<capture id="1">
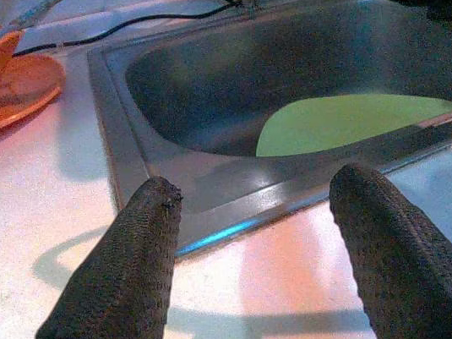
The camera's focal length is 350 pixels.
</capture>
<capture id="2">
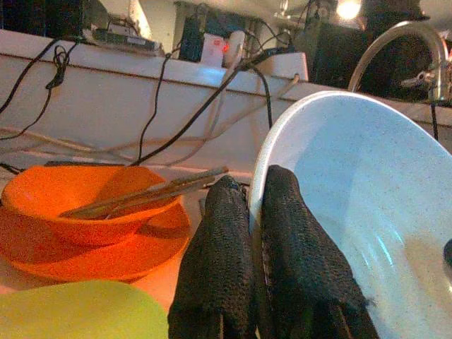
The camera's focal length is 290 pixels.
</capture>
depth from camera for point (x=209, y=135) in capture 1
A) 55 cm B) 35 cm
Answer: A
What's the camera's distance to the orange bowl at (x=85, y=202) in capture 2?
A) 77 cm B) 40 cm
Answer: B
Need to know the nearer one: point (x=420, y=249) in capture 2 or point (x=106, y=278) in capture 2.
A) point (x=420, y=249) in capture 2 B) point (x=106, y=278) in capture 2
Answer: A
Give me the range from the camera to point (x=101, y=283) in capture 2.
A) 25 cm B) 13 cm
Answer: A
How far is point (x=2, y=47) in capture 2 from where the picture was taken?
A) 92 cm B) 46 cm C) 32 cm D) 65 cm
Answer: B
